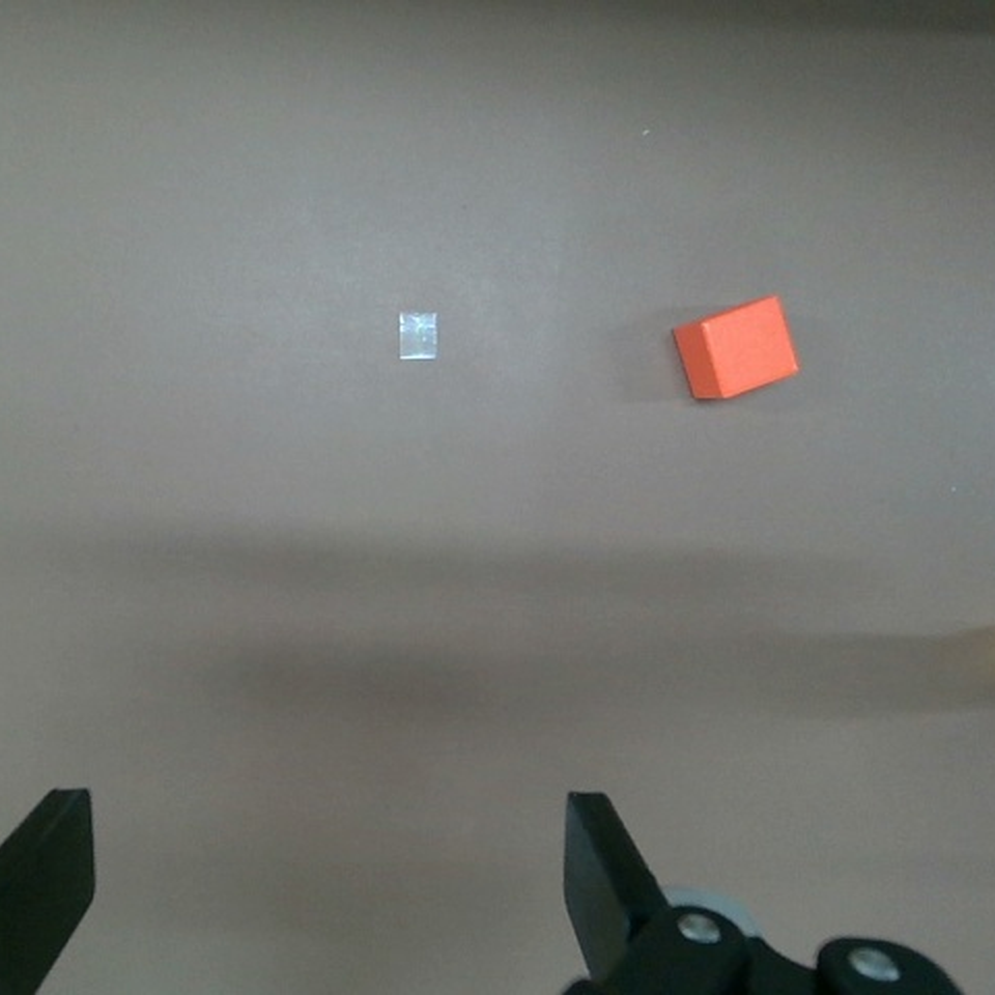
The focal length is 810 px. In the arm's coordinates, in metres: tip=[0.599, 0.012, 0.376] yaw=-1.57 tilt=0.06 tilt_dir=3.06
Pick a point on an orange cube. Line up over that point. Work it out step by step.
Orange cube: at (736, 351)
Where the gripper would land: (369, 512)
Gap right in the picture ≈ 0.224 m
Gap up in the picture ≈ 0.101 m
Picture right, in the arm's axes = (cos(yaw), sin(yaw)) = (cos(-1.57), sin(-1.57)) = (0.001, -1.000)
Picture up, in the arm's axes = (-sin(yaw), cos(yaw)) = (1.000, 0.001)
Move = gap right × picture right + gap up × picture up = 0.224 × (0.001, -1.000) + 0.101 × (1.000, 0.001) = (0.101, -0.224) m
Target = tip + move = (0.599, 0.012) + (0.101, -0.224) = (0.700, -0.212) m
Length of the move = √(0.101² + (-0.224)²) = 0.246 m
Lined up already (within 0.02 m)? 0.246 ≥ 0.02, so no
